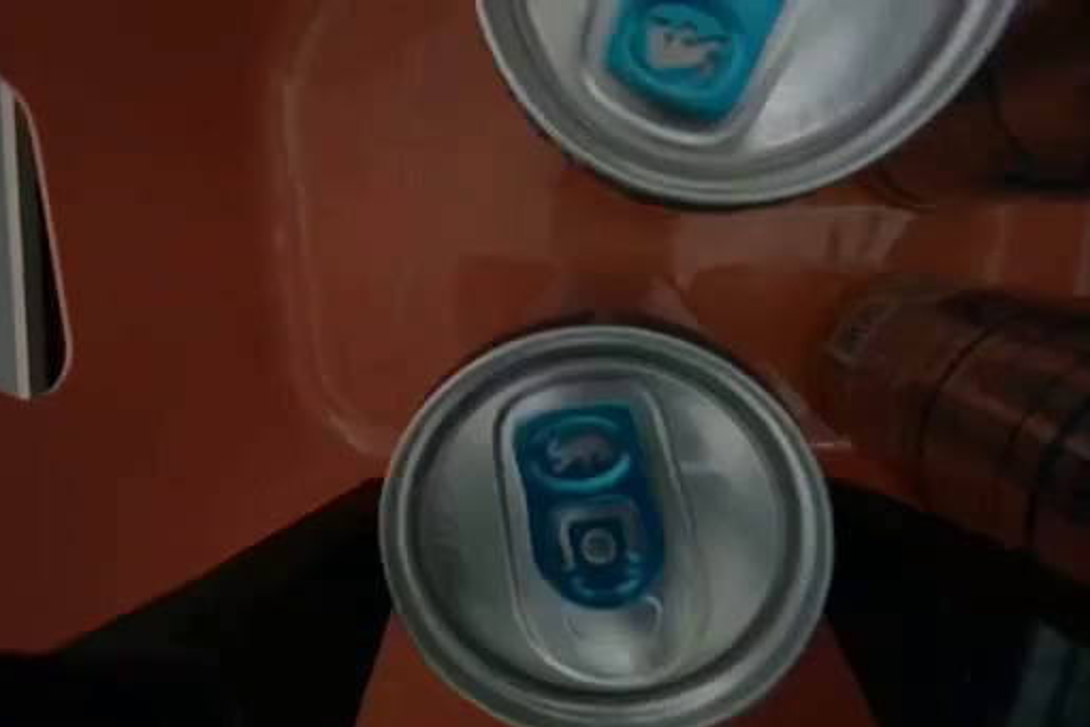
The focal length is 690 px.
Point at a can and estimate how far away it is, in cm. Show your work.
Position in the image: (604, 502)
Opposite edges: (380, 535), (830, 535)
Size in the image = 830 - 380 = 450 px
True size ≈ 5.4 cm
Distance = focal length × true size / size in the image = 690 × 5.4 / 450 = 8.3 cm
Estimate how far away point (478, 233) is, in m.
0.191
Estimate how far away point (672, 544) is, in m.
0.081
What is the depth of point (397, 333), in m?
0.200
